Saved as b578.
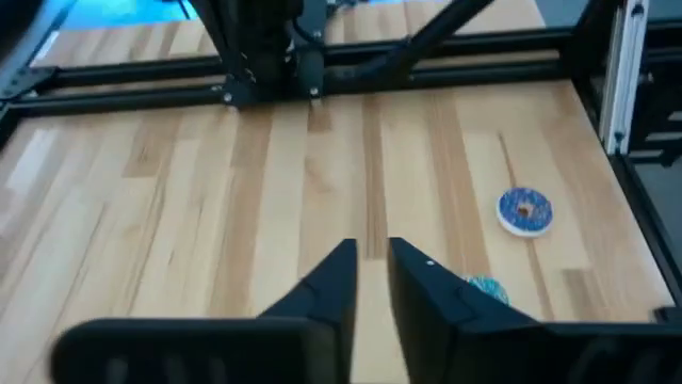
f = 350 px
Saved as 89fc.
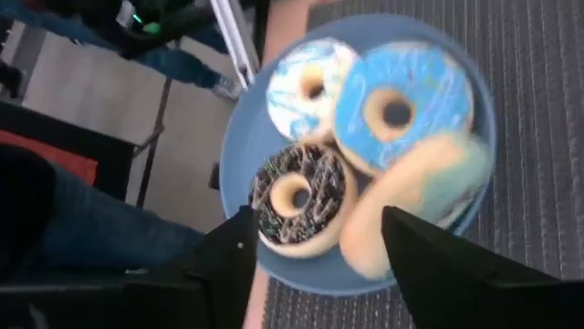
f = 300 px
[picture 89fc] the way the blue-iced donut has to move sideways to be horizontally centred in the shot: left.
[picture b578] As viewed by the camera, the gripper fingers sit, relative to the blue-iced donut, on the left.
